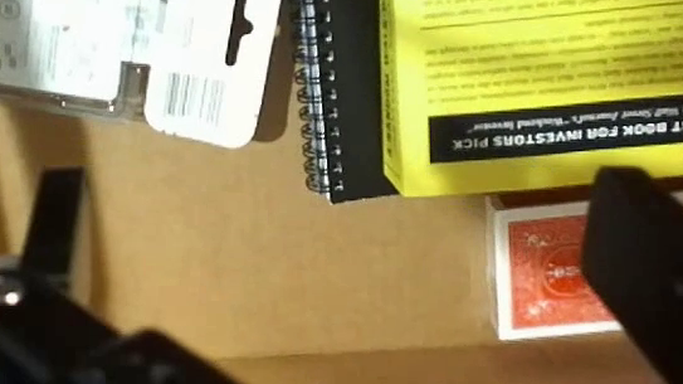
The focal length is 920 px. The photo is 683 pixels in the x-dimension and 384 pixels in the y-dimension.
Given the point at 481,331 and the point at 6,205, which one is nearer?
the point at 6,205

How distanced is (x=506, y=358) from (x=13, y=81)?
0.846 ft

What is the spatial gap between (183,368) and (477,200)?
348 millimetres

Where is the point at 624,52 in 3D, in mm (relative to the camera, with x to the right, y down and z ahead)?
(104, -53, 367)

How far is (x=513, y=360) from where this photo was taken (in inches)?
17.84

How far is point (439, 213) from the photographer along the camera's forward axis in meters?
0.43

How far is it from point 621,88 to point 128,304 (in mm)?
234

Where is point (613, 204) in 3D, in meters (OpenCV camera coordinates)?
(0.044, 0.002, 0.164)

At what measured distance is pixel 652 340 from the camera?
0.503 ft

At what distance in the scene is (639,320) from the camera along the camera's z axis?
156 millimetres

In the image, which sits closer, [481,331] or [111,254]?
[111,254]

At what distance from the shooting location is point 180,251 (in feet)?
1.40

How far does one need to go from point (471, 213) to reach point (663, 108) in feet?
0.31

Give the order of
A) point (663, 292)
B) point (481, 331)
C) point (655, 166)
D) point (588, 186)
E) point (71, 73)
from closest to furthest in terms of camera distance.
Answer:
point (663, 292) < point (71, 73) < point (655, 166) < point (588, 186) < point (481, 331)

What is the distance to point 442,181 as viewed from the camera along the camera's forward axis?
0.38 meters

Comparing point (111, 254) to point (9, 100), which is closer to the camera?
point (9, 100)

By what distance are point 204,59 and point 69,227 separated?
246 millimetres

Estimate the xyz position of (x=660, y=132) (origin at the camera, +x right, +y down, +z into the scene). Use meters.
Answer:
(0.120, -0.024, 0.382)

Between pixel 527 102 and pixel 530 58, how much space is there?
1.8cm

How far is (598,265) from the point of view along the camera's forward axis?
6.70 inches

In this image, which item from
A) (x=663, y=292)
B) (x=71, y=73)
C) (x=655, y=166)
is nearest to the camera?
(x=663, y=292)

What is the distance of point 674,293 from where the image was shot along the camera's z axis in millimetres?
146

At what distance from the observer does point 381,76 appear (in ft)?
1.28
